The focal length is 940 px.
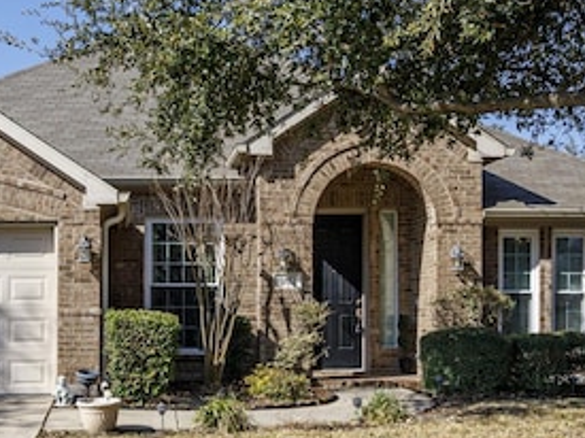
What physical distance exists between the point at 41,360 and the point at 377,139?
536 centimetres

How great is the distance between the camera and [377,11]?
8828 millimetres

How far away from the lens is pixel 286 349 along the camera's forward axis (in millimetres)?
13776

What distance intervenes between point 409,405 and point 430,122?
406 centimetres

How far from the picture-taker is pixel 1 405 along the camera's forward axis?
11.9 meters

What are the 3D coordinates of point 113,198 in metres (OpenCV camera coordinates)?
(-2.37, -0.26, 12.31)

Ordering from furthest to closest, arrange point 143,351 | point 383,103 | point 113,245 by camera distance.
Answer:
1. point 113,245
2. point 143,351
3. point 383,103

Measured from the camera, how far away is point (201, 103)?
31.3 ft

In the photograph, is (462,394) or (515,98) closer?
(515,98)

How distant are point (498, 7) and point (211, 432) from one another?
5.48 m

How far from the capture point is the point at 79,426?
10746 mm

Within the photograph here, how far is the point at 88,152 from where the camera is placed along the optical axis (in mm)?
15436

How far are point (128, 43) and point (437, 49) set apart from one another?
10.6 ft

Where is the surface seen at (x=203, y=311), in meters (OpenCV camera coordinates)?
(-1.31, 1.35, 13.76)

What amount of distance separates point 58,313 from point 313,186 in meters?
4.51

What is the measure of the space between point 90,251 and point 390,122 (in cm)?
423

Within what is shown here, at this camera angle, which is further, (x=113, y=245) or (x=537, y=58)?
(x=113, y=245)

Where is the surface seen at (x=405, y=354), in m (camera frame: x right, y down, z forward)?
(1.81, 2.20, 16.04)

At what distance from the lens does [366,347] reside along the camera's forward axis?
15952 millimetres

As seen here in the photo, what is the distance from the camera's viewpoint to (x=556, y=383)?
47.1ft

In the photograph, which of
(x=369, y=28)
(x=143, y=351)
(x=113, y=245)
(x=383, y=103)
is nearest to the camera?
(x=369, y=28)

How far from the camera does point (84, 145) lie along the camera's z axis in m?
15.6
